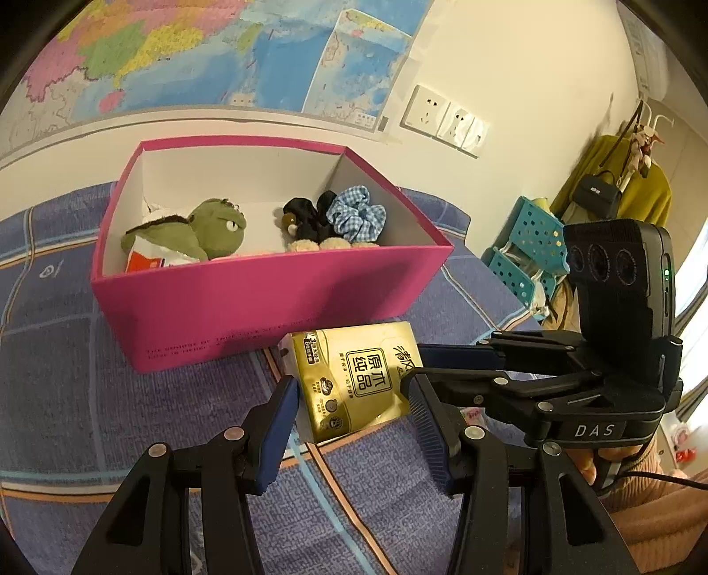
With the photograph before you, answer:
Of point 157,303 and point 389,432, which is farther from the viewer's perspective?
point 389,432

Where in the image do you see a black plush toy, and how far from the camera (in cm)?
[305, 220], 32.4 cm

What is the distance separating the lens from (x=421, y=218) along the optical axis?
0.277 metres

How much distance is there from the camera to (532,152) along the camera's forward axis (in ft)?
1.871

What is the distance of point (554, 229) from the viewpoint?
2.120 ft

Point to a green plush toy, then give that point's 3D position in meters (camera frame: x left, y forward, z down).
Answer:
(212, 230), at (0.132, 0.222, -0.074)

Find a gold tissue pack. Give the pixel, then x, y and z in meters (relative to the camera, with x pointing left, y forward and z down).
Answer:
[354, 376], at (0.000, 0.126, 0.031)

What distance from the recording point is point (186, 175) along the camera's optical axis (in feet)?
0.872

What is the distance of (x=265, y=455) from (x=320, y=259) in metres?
0.128

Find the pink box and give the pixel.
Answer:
(265, 304)

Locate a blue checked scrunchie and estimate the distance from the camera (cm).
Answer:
(358,212), 31.5 cm

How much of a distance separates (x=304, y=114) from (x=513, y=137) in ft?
1.748

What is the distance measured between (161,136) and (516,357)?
44.2 cm

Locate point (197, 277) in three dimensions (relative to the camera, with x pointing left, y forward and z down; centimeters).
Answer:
(8.6, 13.0, -1.8)

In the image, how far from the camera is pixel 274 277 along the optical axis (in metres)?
0.164

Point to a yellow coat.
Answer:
[649, 195]

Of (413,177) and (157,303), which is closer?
(157,303)

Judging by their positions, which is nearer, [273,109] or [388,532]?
[388,532]

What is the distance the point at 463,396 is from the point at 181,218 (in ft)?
0.839

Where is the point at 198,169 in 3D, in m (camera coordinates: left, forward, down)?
(0.197, 0.269, -0.178)

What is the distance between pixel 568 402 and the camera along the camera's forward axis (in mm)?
83

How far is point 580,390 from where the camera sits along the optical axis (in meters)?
0.094

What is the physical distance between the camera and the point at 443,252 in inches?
9.66
